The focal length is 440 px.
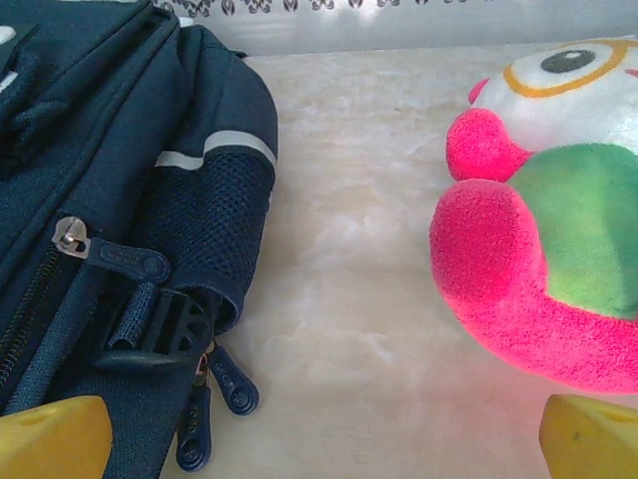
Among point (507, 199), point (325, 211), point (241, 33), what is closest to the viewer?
point (507, 199)

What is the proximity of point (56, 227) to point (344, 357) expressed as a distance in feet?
0.40

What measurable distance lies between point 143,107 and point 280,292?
0.11 m

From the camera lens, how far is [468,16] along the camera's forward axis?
1.321ft

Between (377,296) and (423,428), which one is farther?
(377,296)

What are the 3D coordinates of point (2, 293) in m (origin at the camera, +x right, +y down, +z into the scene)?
(-0.097, 0.017, 0.133)

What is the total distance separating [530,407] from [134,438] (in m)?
0.14

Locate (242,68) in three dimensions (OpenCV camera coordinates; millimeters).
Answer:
(-45, -101, 262)

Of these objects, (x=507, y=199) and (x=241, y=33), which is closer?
(x=507, y=199)

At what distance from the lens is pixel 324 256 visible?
235mm

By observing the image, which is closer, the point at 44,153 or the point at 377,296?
the point at 44,153

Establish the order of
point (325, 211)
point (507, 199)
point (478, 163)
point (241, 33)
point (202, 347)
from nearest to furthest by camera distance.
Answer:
point (507, 199), point (202, 347), point (478, 163), point (325, 211), point (241, 33)

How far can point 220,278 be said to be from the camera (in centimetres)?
17.1

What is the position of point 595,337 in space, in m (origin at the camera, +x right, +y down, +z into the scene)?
(0.090, 0.032, 0.139)

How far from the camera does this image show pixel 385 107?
0.34 m

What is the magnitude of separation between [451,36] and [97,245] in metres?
0.38

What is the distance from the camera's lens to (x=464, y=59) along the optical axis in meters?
0.39

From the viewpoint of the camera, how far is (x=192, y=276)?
0.17m

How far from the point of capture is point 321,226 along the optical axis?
25.2 cm

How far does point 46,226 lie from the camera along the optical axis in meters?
0.15

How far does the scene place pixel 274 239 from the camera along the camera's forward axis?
0.811 ft

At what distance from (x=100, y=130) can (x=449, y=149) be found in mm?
149
